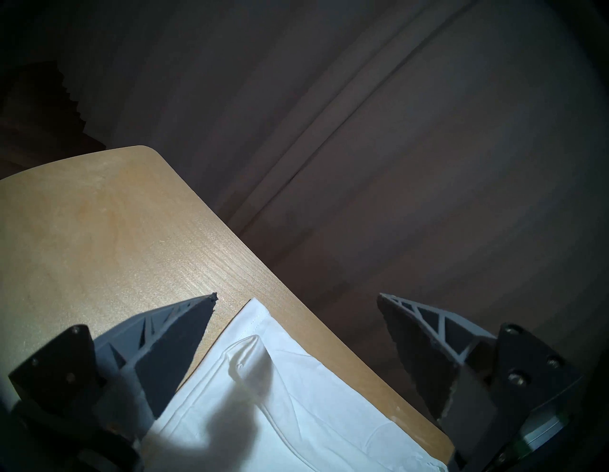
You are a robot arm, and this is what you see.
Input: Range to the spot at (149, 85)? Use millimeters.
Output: 801 millimeters
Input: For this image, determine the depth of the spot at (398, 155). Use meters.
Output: 0.665 meters
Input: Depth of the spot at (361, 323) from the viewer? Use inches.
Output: 36.6 inches
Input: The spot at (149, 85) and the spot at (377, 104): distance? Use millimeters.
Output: 873 millimeters
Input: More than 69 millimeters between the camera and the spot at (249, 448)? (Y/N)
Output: Y
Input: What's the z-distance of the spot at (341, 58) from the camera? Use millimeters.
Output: 611 millimeters
